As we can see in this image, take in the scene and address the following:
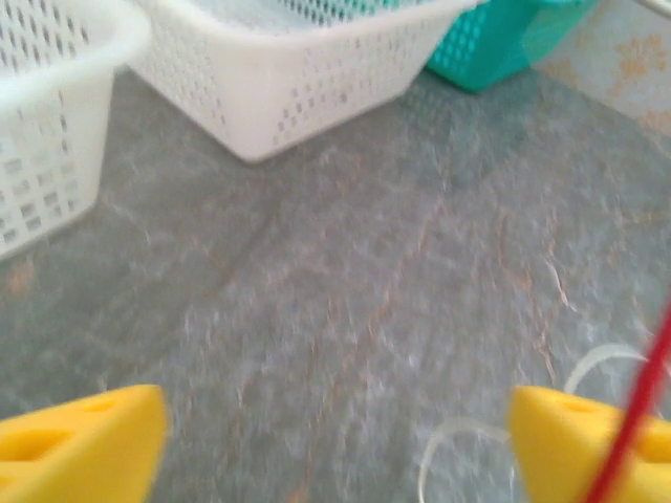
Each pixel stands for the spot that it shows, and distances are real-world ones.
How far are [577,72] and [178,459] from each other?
64.4cm

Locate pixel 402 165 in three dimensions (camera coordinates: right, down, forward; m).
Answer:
(0.056, -0.068, 0.322)

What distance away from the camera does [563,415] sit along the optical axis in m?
0.074

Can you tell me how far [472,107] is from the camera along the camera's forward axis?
406mm

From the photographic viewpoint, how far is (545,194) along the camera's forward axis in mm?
334

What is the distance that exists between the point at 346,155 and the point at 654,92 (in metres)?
0.459

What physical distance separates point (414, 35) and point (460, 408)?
241 mm

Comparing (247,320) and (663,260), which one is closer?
(247,320)

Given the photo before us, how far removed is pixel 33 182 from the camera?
17.7cm

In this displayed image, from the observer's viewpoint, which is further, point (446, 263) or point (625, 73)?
point (625, 73)

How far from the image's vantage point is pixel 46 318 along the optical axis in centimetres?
19.1

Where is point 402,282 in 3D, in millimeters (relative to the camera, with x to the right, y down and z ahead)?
(43, 18, 246)

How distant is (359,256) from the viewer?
9.95 inches

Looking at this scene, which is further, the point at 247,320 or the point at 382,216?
the point at 382,216

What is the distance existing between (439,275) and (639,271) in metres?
0.160

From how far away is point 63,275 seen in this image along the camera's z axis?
0.678 ft

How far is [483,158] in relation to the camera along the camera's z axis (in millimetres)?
351
